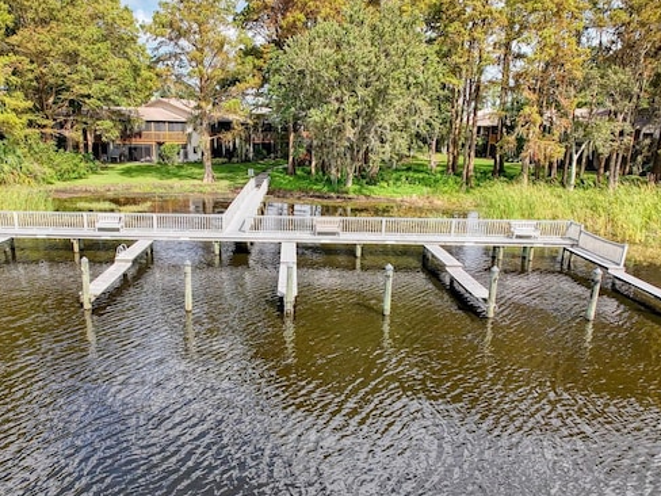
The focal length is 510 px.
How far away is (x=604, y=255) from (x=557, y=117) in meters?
21.9

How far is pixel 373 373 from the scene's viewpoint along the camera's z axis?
42.8 ft

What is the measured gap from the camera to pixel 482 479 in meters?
9.39

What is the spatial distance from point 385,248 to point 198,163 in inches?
1581

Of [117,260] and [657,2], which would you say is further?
[657,2]

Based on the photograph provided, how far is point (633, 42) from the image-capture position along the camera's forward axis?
37.3 metres

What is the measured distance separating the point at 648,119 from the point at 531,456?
51066mm

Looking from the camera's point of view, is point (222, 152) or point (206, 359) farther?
point (222, 152)

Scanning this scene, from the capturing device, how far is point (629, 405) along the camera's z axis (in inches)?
480

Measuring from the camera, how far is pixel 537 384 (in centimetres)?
1303

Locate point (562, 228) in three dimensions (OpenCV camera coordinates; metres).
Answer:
(10.15, -0.84, 23.29)

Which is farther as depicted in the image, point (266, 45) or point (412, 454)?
point (266, 45)

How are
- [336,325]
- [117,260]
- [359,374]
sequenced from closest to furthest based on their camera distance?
[359,374]
[336,325]
[117,260]

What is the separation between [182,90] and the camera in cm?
4247

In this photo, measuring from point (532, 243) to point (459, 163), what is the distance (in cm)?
4032

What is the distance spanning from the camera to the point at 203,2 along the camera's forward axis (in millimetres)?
39775

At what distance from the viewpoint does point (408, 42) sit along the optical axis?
36.3 m

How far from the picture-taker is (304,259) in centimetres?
2309

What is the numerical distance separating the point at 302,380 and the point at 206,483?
13.4 ft

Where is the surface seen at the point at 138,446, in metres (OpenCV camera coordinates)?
(-3.73, 3.86, 9.58)

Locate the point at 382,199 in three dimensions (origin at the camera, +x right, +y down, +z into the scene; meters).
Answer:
(4.05, -3.79, 40.94)

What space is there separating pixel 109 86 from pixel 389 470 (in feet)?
156

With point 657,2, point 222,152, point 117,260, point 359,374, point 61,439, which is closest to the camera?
point 61,439
